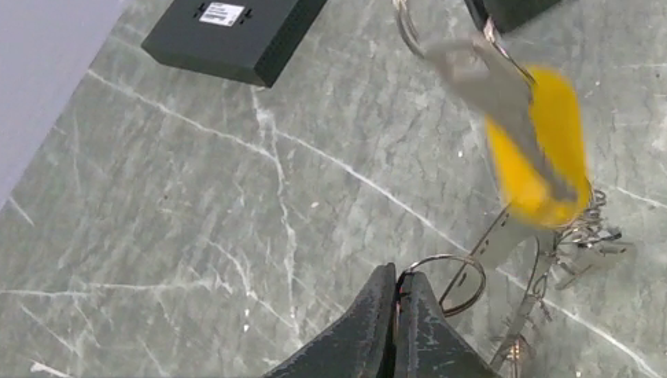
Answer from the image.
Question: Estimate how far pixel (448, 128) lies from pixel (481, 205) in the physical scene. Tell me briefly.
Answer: Measured in 3D, the distance from pixel (481, 205) to pixel (448, 128) is 0.067 m.

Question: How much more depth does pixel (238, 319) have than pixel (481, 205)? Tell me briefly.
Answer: The extra depth of pixel (238, 319) over pixel (481, 205) is 0.054 m.

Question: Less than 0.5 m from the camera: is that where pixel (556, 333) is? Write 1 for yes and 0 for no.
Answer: 1

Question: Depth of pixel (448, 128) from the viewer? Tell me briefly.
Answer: The camera sees pixel (448, 128) at a depth of 0.393 m.

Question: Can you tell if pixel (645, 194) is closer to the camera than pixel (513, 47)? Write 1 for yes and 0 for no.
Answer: 1

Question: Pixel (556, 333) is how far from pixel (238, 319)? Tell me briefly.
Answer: A straight line from pixel (238, 319) to pixel (556, 333) would be 0.210 m long.

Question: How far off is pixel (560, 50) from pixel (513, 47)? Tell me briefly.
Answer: Measured in 3D, the distance from pixel (513, 47) to pixel (560, 50) is 0.034 m.

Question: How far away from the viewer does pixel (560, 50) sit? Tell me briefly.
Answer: From the lens, pixel (560, 50) is about 0.376 m away.

